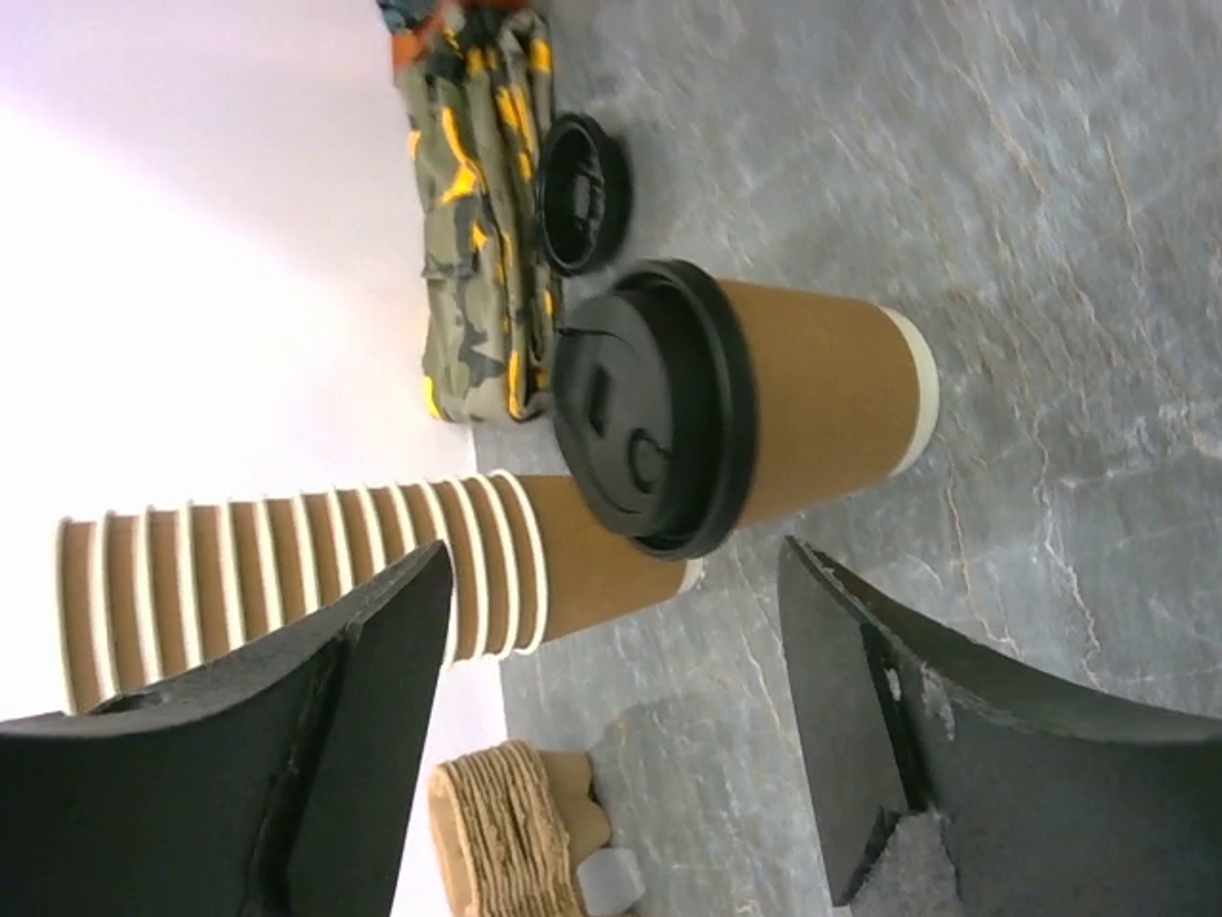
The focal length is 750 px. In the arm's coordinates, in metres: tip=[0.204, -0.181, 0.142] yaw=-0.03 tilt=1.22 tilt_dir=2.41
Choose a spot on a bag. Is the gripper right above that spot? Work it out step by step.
Bag: pixel (478, 96)
Spot straight below the gripper: (1058, 477)
Gap right in the picture ≈ -0.395 m
Gap up in the picture ≈ 0.176 m
Picture right, in the arm's axes = (cos(yaw), sin(yaw)) = (cos(-0.03), sin(-0.03)) = (1.000, -0.030)
Picture up, in the arm's axes = (-sin(yaw), cos(yaw)) = (0.030, 1.000)
Move = gap right × picture right + gap up × picture up = -0.395 × (1.000, -0.030) + 0.176 × (0.030, 1.000) = (-0.390, 0.188) m
New position = tip + move = (0.204, -0.181) + (-0.390, 0.188) = (-0.186, 0.007) m
Distance to move = √((-0.390)² + 0.188²) = 0.433 m
Lined up (within 0.02 m)? 0.433 ≥ 0.02, so no
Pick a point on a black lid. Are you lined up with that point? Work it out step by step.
Black lid: pixel (652, 373)
Spot straight below the gripper: (1058, 477)
Gap right in the picture ≈ -0.045 m
Gap up in the picture ≈ 0.030 m
Picture right, in the arm's axes = (cos(yaw), sin(yaw)) = (cos(-0.03), sin(-0.03)) = (1.000, -0.030)
Picture up, in the arm's axes = (-sin(yaw), cos(yaw)) = (0.030, 1.000)
Move = gap right × picture right + gap up × picture up = -0.045 × (1.000, -0.030) + 0.030 × (0.030, 1.000) = (-0.044, 0.031) m
New position = tip + move = (0.204, -0.181) + (-0.044, 0.031) = (0.160, -0.150) m
Distance to move = √((-0.044)² + 0.031²) = 0.054 m
Lined up (within 0.02 m)? 0.054 ≥ 0.02, so no
